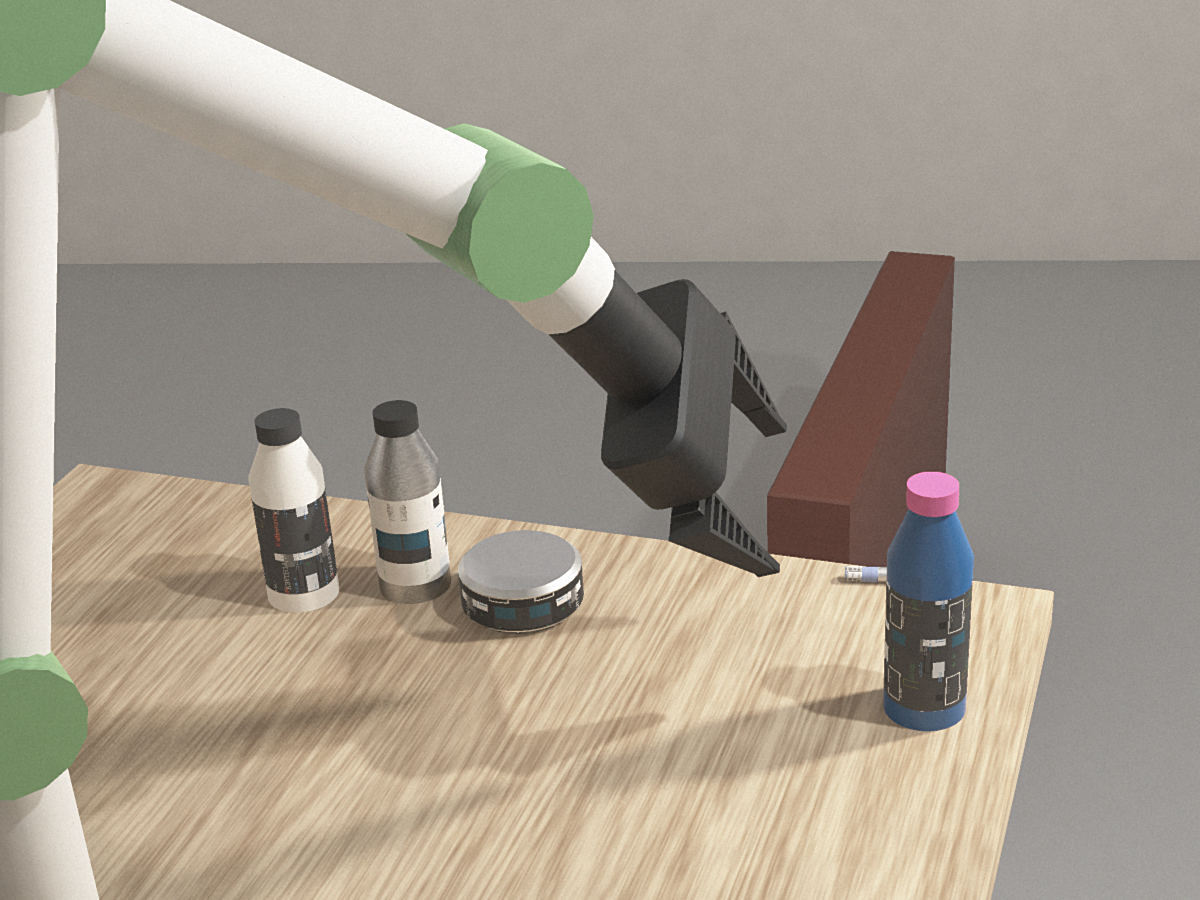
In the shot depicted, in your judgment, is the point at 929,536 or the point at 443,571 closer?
the point at 929,536

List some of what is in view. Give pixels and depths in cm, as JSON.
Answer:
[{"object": "bottle", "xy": [291, 516], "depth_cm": 125.4}]

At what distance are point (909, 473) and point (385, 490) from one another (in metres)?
1.500

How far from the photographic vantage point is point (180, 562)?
1358 mm

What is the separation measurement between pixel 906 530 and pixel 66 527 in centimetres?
66.7

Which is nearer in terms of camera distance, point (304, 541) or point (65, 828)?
point (65, 828)

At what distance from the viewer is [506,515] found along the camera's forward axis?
3.224 metres

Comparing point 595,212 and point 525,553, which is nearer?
point 525,553

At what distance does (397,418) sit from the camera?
1.238 meters

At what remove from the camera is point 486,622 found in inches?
49.30

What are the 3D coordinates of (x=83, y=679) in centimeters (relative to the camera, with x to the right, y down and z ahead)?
(-34.3, 15.2, 123.4)

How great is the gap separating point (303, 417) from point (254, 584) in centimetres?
229.3

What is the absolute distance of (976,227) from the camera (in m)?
4.042

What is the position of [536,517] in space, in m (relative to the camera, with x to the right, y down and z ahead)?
(-0.110, 0.117, 3.213)

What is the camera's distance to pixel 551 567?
1259 mm

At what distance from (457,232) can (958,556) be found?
383 millimetres

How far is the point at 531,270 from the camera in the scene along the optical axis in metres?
0.896

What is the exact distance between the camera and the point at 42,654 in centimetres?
86.2
